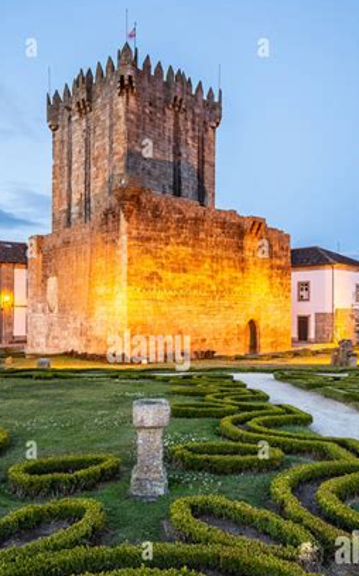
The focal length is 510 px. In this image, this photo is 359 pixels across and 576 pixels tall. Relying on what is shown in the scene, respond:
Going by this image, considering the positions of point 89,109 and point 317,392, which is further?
point 89,109

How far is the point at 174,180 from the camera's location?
35701 millimetres

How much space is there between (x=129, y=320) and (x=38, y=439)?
17625 millimetres

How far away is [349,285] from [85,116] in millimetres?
27247

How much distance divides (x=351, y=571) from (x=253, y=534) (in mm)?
1007

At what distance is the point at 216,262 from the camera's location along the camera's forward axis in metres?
30.2

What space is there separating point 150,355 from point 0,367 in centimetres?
774

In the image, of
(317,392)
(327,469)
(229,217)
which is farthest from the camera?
(229,217)

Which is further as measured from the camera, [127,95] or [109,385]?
[127,95]

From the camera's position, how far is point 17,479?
594cm

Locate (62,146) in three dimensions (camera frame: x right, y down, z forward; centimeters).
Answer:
(-825, -964, 3797)

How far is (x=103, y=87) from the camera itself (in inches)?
1385

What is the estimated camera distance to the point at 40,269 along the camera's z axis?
33.6 m

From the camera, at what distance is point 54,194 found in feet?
126

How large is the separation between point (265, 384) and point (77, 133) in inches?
1011

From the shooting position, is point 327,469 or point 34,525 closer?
point 34,525

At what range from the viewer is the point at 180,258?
1125 inches

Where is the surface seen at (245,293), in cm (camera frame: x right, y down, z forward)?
(391, 47, 3145)

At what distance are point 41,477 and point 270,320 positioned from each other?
28.0 meters

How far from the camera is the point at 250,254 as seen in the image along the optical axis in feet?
105

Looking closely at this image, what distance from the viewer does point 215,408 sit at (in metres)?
11.1

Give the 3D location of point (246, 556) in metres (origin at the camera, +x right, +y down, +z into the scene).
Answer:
(0.57, 2.24, 4.00)

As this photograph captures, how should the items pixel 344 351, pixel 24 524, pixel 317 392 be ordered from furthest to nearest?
pixel 344 351 > pixel 317 392 > pixel 24 524
